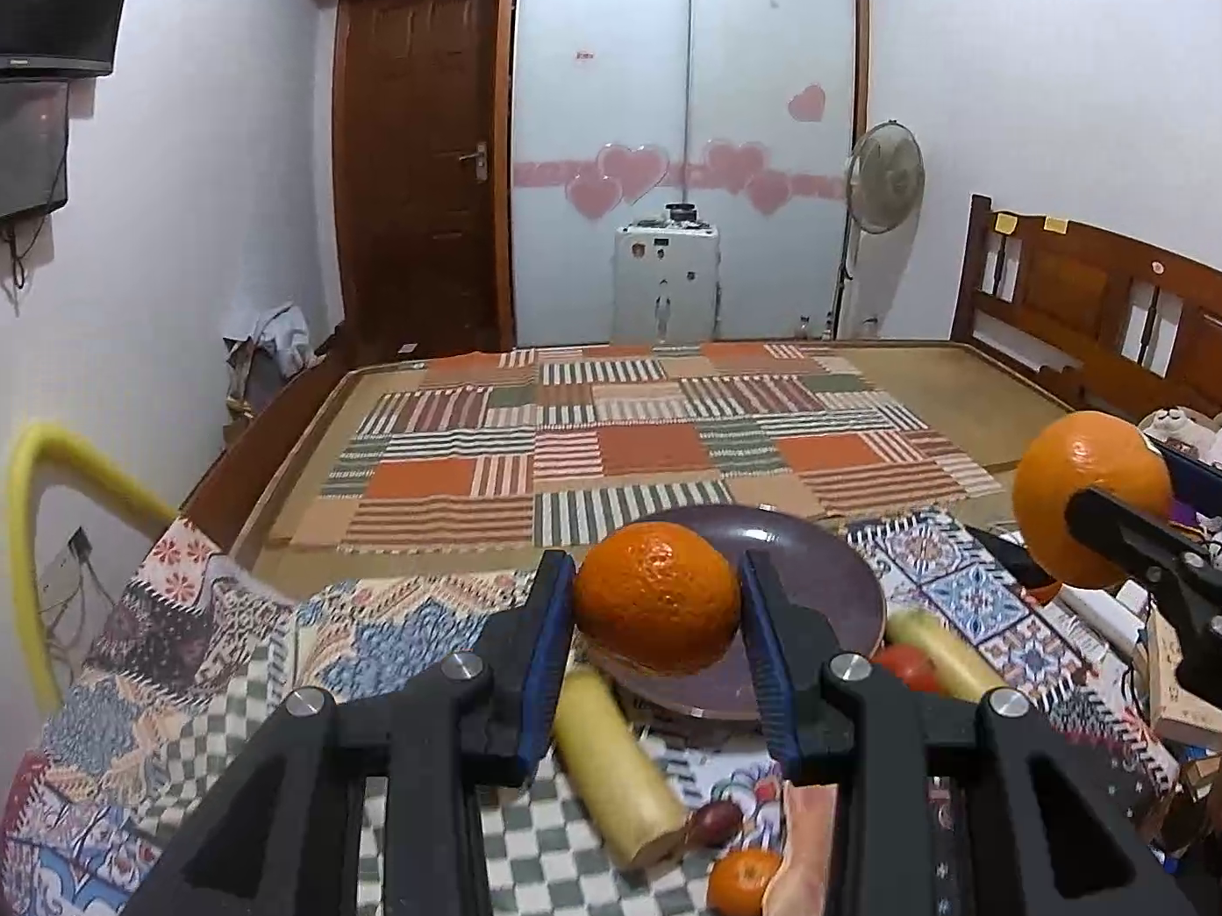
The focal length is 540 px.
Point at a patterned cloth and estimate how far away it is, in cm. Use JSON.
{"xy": [524, 446], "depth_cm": 91.5}
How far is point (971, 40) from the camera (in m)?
1.266
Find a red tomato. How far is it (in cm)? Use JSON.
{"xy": [918, 668], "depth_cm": 23.2}
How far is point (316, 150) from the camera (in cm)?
203.1
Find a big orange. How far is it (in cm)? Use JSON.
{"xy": [655, 592], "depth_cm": 9.9}
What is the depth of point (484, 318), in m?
2.620
